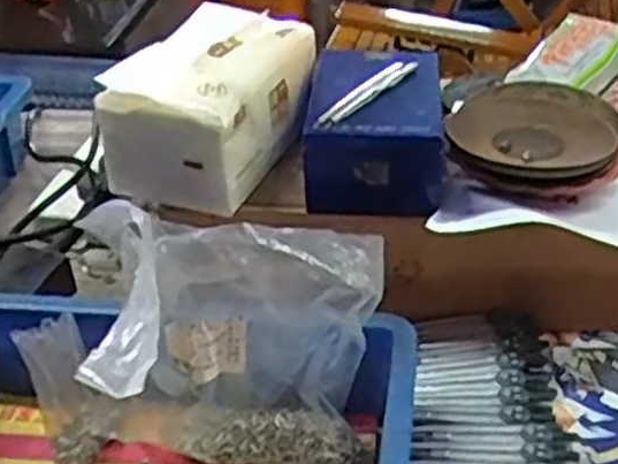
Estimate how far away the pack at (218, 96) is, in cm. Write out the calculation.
Edges: (93, 106), (303, 106)
Actual size ≈ 14.9 cm
Apparent size = 303 - 93 = 210 px
Focal length ≈ 870 px
Distance from the camera = focal length · actual size / apparent size = 870 · 14.9 / 210 = 61.7 cm
